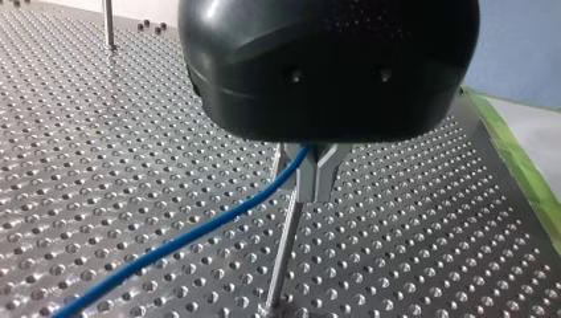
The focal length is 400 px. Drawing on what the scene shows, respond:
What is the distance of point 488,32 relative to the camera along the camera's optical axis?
80.1cm

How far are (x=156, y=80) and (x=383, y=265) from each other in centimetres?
37.4

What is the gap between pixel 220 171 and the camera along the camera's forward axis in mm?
381

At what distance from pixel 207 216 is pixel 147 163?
86 mm

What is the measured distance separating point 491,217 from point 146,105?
387mm

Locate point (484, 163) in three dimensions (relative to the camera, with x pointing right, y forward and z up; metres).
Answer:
(0.243, 0.491, 0.010)

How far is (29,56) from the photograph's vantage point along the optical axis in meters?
0.519

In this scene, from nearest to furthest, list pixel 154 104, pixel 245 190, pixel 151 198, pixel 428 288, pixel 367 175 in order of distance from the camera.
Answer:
pixel 428 288 → pixel 151 198 → pixel 245 190 → pixel 367 175 → pixel 154 104

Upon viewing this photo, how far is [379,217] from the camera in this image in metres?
0.364

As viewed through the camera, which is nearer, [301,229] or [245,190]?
[301,229]

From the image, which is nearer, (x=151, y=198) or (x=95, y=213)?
(x=95, y=213)

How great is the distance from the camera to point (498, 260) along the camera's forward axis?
13.54 inches

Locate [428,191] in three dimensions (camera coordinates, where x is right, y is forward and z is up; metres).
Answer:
(0.147, 0.415, -0.021)

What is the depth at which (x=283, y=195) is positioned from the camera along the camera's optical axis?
368mm

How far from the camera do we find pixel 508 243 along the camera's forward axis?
0.366 meters

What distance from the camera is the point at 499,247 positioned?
35.9 cm

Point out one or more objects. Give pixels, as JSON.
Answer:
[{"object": "blue cable", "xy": [200, 232]}]

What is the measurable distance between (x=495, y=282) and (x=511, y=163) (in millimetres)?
238
